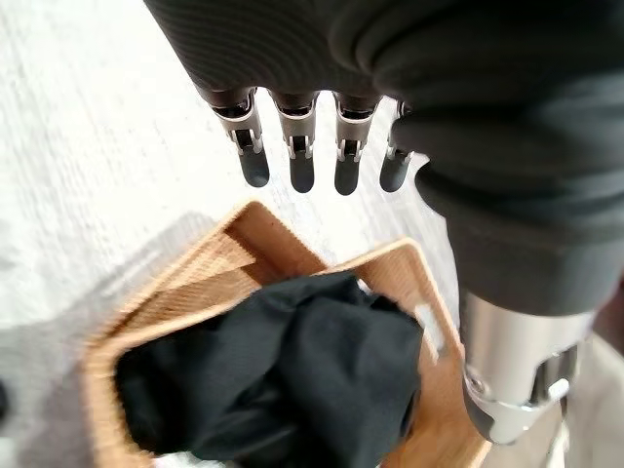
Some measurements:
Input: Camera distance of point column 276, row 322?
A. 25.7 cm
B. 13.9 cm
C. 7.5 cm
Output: A
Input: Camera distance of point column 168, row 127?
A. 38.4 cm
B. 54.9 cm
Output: B
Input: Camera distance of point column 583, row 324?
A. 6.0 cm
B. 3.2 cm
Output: A
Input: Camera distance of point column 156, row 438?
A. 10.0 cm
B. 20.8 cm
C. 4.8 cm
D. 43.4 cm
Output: B
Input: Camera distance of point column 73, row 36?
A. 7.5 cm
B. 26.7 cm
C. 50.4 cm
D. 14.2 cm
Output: C
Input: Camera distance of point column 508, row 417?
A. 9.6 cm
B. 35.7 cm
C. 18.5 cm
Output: A
